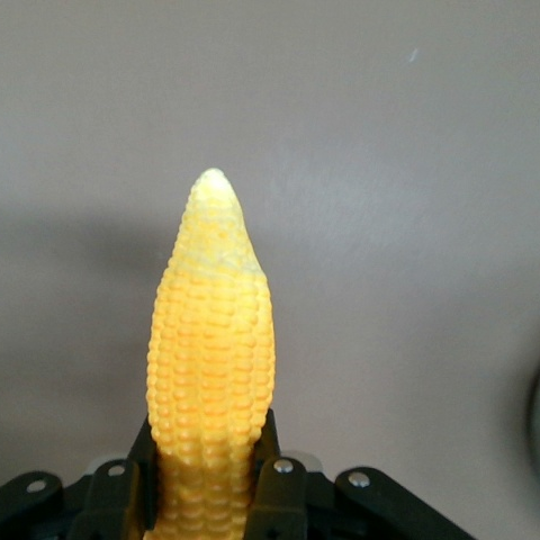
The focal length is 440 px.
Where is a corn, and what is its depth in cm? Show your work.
Pixel: (210, 357)
Edges: (149, 354), (273, 354)
Size in the image = 273 − 149 = 124 px
Real size ≈ 3.9 cm
Depth = focal length × real size / size in the image = 440 × 3.9 / 124 = 13.8 cm
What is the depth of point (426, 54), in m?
0.29
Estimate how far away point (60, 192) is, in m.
0.31
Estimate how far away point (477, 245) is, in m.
0.31
